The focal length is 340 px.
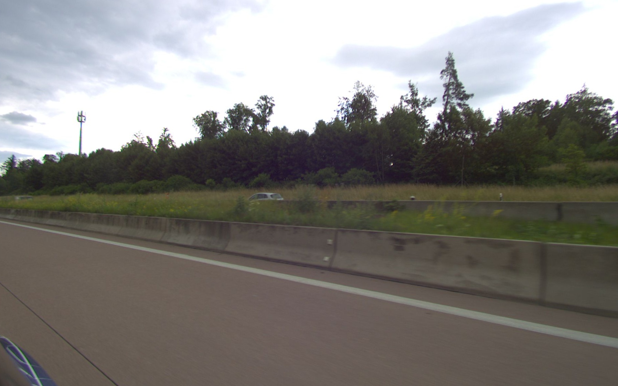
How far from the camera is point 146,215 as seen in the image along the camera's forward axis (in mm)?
12791

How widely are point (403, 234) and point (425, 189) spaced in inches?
1156

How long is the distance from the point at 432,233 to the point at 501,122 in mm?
39467

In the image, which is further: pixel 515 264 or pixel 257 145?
pixel 257 145

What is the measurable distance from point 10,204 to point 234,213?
3250 cm

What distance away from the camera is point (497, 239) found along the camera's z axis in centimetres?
516

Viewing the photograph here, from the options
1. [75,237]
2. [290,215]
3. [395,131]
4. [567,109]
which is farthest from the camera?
[567,109]

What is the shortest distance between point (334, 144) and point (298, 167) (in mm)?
8659

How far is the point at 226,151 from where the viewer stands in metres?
63.5

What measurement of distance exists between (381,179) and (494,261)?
155ft

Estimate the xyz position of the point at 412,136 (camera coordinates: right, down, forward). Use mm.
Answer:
(13765, -7285, 46339)

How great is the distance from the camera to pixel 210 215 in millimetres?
10303

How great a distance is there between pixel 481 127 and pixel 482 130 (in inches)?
52.2

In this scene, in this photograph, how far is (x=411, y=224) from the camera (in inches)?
268

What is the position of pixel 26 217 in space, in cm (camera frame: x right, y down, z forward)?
(-1987, 164, 2363)

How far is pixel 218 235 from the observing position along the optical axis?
31.2 feet

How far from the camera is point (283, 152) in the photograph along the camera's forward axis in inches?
2178

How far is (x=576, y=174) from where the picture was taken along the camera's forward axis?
112ft

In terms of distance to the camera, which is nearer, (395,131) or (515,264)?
(515,264)

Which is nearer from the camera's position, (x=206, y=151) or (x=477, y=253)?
(x=477, y=253)

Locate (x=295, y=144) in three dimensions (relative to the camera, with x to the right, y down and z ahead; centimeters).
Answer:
(-219, -754, 5500)

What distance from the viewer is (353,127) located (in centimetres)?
4963

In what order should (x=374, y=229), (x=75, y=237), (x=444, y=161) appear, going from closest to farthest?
(x=374, y=229), (x=75, y=237), (x=444, y=161)
